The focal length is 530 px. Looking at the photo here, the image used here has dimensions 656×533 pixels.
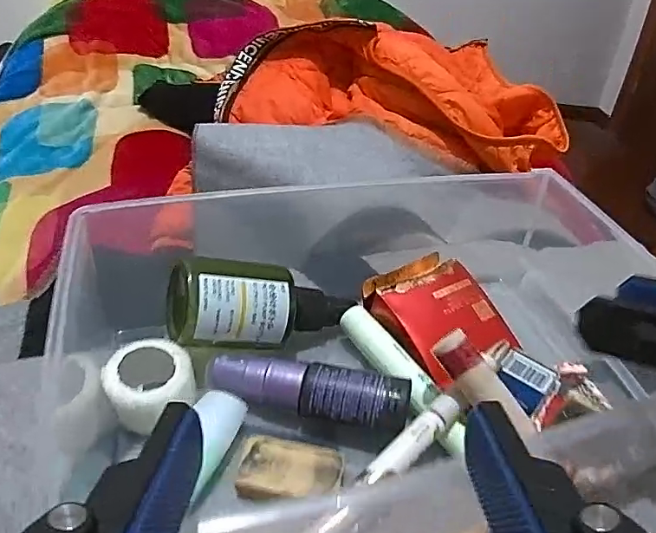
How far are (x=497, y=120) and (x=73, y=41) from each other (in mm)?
583

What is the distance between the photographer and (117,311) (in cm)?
25.3

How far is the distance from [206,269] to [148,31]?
0.630m

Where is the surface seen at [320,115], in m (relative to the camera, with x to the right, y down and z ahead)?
(-0.008, -0.143, 0.493)

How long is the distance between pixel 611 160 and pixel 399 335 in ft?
7.163

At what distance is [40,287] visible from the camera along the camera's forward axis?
1.285 feet

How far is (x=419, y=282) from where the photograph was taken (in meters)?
0.267

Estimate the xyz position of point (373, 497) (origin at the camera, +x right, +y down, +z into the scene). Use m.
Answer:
(0.011, 0.058, 0.124)

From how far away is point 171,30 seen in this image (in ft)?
2.376

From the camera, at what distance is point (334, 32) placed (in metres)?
0.517

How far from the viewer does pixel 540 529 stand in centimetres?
7.2

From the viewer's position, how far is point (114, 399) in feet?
0.657

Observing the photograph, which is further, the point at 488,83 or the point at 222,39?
the point at 222,39

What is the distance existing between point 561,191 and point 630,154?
2264 mm

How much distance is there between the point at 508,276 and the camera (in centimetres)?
31.9

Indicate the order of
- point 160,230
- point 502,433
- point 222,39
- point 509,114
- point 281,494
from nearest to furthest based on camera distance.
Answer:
1. point 502,433
2. point 281,494
3. point 160,230
4. point 509,114
5. point 222,39

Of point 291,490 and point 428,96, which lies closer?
point 291,490

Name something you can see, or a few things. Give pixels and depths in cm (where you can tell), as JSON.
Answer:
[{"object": "clear plastic bin", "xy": [336, 204]}, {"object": "colourful quilt", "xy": [128, 65], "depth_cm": 66.1}, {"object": "green bottle", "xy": [232, 303], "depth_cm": 22.5}, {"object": "red box", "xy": [444, 312], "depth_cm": 25.7}, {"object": "white tape roll", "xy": [150, 377], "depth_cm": 21.3}, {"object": "purple bottle", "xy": [310, 386], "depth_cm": 21.5}]
